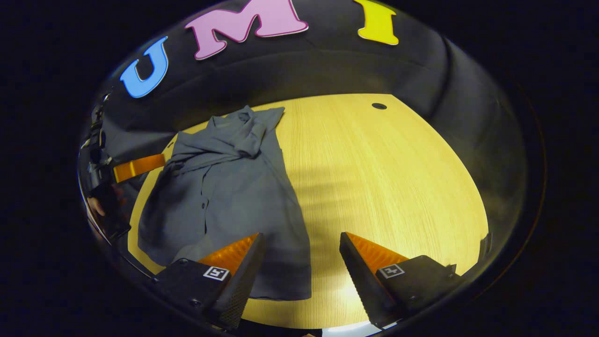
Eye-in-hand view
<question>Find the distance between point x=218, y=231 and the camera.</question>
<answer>About 22.4 cm.</answer>
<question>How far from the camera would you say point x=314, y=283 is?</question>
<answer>About 15.7 cm.</answer>
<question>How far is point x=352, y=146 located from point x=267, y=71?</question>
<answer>About 40.0 cm.</answer>
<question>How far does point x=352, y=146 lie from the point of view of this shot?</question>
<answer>About 32.3 cm.</answer>
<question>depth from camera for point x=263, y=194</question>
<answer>About 26.5 cm.</answer>
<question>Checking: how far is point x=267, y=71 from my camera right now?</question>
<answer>About 39.1 cm.</answer>
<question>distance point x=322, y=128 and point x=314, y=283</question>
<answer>About 39.5 cm.</answer>
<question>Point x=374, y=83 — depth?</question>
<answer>About 43.8 cm.</answer>
